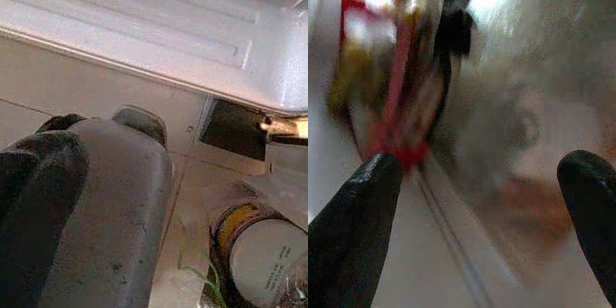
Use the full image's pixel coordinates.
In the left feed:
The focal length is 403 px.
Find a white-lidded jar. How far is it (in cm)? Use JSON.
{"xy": [263, 257], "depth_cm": 47.8}
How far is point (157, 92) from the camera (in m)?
0.580
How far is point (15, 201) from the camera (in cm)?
6.7
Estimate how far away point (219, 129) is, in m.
0.565
